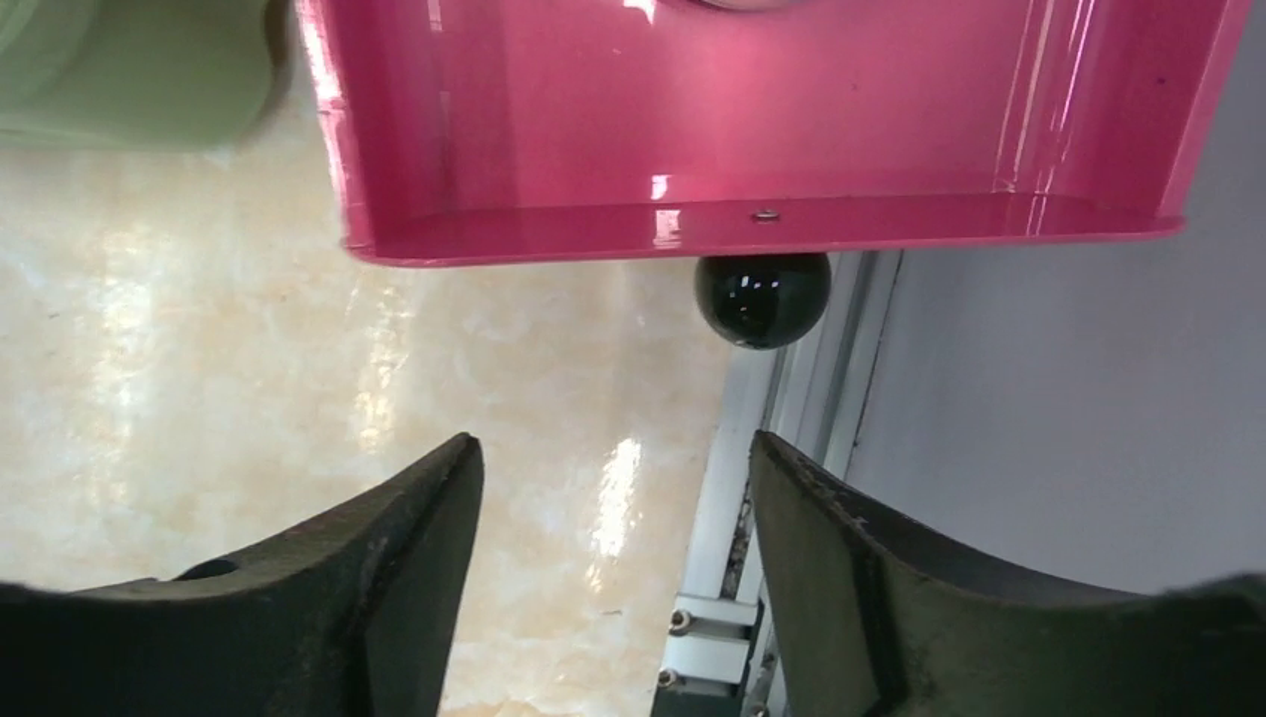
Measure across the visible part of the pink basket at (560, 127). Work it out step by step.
Actual span ≈ 16.9 cm
Edge pixels: (326, 132), (1205, 132)
Span in the image = 1205 - 326 = 879 px
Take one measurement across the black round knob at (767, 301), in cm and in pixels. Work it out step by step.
Actual span ≈ 2.8 cm
Edge pixels: (700, 304), (828, 299)
Span in the image = √((828 - 700)² + (304 - 299)²) = 128 px
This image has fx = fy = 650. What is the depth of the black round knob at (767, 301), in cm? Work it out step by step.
Depth = focal length · actual span / span in the image = 650 · 2.8 / 128 = 14.2 cm
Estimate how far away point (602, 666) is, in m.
0.28
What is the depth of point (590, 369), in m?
0.26
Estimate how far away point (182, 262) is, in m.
0.24
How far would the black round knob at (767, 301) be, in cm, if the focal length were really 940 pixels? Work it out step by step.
Depth = focal length · actual span / span in the image = 940 · 2.8 / 128 = 20.6 cm
